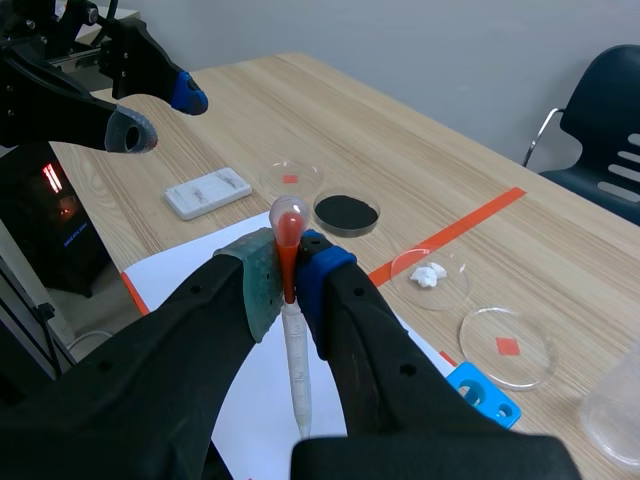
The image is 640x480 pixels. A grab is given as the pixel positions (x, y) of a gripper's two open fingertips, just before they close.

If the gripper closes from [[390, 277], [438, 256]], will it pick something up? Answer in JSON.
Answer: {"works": false, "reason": "misses"}

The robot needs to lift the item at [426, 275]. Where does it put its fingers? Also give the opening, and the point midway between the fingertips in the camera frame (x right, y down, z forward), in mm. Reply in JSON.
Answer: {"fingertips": [[410, 267], [446, 288]], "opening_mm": 48, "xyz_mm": [118, 46, 453]}

